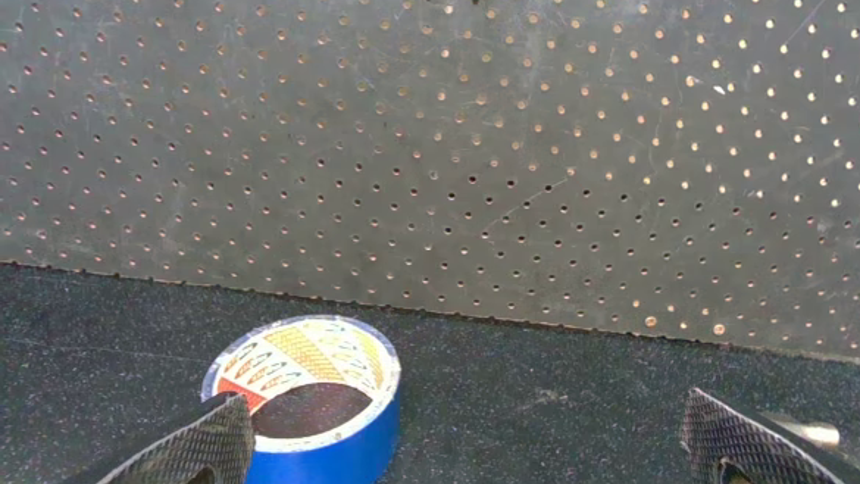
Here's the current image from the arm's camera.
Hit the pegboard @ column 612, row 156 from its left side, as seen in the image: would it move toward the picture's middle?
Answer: No
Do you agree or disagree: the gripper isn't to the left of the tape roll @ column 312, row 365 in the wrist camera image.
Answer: Agree
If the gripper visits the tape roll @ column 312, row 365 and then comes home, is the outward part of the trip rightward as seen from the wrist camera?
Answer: No
